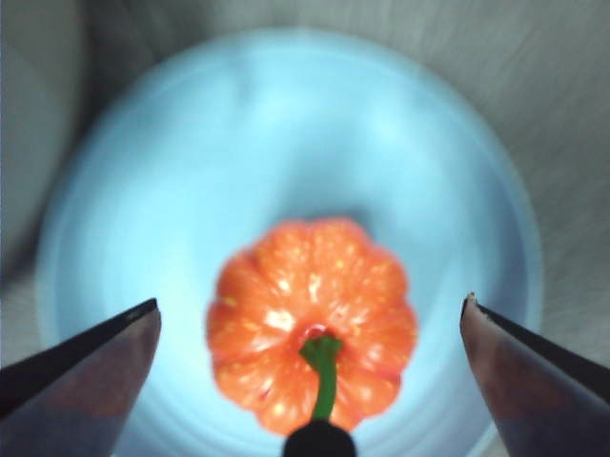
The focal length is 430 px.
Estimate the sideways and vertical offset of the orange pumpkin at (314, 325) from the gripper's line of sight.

right: 0.1cm and down: 1.0cm

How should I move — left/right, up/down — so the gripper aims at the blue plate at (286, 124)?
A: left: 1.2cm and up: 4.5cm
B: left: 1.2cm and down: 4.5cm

A

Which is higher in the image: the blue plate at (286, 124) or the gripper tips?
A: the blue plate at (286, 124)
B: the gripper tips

A

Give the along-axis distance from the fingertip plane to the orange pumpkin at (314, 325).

0.6cm

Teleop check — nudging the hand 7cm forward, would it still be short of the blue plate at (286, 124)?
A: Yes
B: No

A

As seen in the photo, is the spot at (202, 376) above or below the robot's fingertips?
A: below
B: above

A

